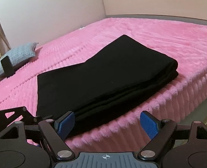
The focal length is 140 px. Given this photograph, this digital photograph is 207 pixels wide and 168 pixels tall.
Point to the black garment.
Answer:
(106,78)

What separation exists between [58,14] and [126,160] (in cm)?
153.6

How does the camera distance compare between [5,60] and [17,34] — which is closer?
[5,60]

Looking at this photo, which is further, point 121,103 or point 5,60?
point 5,60

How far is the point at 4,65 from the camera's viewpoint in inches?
31.18

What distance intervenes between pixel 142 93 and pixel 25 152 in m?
0.22

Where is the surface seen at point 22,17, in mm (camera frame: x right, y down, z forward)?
(-835, -674, 1162)

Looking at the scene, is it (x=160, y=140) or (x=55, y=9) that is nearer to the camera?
(x=160, y=140)

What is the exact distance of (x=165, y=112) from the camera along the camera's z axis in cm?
26.4

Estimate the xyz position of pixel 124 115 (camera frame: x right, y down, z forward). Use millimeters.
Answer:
(37, 56, 243)

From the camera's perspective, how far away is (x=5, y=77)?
33.13 inches

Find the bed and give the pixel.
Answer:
(172, 37)

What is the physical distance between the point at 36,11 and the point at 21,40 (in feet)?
1.12

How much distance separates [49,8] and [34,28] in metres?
0.27

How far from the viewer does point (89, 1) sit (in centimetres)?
135.1

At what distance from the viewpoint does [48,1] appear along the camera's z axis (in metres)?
1.20

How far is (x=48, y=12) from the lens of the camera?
1.25 meters

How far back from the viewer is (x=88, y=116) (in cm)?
23.1

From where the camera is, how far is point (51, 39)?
4.531 feet
